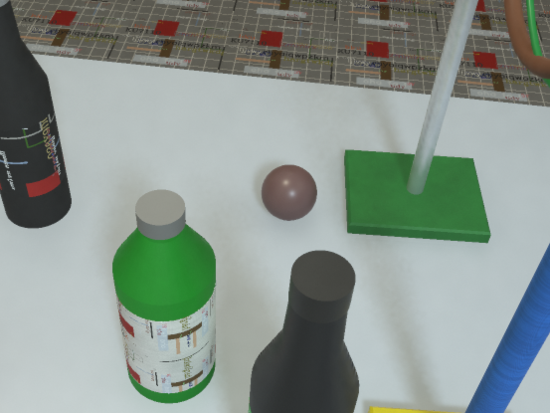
Question: Is the gap between the camera and the bottle @ (307, 359) smaller than 21 cm? Answer yes or no.
Answer: no

Question: Can you tell how much farther the camera is from the ball @ (288, 192) than from the point at (187, 397)?
Answer: 9.9 cm

Question: Camera distance of the point at (537, 281)?
Answer: 35.2 cm

Question: Report the depth value at the point at (463, 188).
Answer: 69.7 cm

Question: Let me know the depth of the point at (288, 189).
Answer: 63.8 cm

Question: Depth to the point at (516, 383), please.
Answer: 40.6 cm

Question: How far back is the point at (33, 31) relative to the point at (123, 305), as seen by the camera?
Answer: 184.8 cm

